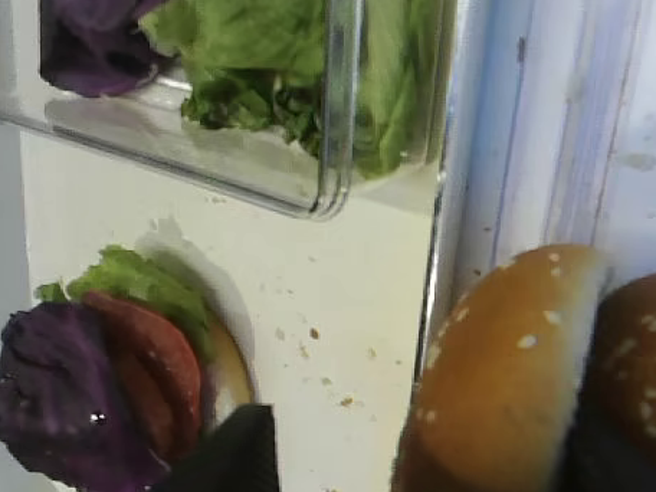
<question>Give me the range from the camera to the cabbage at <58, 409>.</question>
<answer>The cabbage at <58, 409> sits about 246 mm away.</answer>
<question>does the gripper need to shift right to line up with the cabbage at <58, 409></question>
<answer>no</answer>
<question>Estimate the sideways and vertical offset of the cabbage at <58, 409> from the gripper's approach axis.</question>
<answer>You'd move 123 mm to the left and 62 mm down.</answer>
